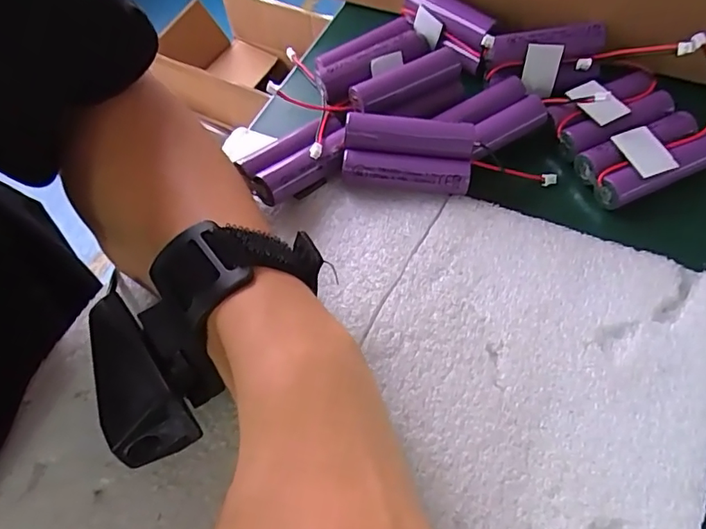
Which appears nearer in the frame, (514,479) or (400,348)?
(514,479)

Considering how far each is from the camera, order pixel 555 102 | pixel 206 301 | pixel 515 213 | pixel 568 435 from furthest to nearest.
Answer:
1. pixel 555 102
2. pixel 515 213
3. pixel 568 435
4. pixel 206 301

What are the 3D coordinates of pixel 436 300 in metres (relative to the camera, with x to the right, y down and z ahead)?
(0.040, 0.017, 0.242)

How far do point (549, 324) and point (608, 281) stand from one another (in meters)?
0.038

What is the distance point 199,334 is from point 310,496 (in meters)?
0.078

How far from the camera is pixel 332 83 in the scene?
300mm

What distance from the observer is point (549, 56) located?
0.971 ft

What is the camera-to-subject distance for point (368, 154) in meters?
0.267

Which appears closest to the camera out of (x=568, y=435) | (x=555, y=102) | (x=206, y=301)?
(x=206, y=301)

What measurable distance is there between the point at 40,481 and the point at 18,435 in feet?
0.091

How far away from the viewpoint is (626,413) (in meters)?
0.208

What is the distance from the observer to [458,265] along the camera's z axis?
25.0cm

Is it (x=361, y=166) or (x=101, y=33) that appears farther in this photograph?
(x=361, y=166)

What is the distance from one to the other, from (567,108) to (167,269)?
0.752ft

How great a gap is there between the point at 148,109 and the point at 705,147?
0.285 meters

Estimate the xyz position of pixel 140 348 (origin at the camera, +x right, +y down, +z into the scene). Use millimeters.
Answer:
(-82, 32, 198)

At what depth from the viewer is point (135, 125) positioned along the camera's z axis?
0.242 metres

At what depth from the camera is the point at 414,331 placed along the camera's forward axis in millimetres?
234

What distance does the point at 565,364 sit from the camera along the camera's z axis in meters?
0.220

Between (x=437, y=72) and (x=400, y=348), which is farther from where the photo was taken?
(x=437, y=72)

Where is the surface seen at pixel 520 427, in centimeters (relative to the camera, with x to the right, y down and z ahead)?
(7.0, 6.8, 21.1)

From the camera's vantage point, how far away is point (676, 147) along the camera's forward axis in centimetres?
26.7

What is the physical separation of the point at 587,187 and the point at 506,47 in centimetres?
9.4
